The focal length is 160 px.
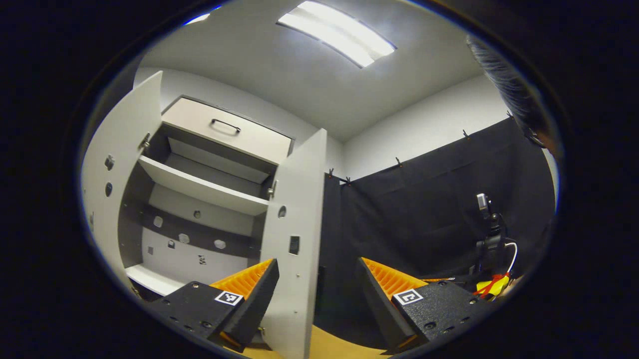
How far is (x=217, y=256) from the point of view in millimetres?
369

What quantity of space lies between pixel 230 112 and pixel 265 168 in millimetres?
202

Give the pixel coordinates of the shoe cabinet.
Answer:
[200,200]

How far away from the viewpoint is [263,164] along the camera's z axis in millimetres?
377

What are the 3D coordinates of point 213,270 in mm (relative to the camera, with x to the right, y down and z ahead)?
(-322, 312, 337)

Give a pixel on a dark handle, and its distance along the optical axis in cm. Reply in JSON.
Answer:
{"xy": [225, 126], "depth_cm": 32.0}

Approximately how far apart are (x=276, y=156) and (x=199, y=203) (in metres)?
0.297

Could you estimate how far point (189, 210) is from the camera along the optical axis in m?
0.361

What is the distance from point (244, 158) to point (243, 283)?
1.127ft

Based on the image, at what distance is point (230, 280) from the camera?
0.068 meters

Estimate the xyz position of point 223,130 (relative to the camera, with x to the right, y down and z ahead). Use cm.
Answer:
(-22.5, -13.7, 31.3)

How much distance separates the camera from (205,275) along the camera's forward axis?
31.0 centimetres

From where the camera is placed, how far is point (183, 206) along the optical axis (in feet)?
1.150

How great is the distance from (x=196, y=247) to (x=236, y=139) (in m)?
0.377

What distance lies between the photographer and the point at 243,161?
373mm

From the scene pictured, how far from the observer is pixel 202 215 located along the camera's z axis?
384 mm
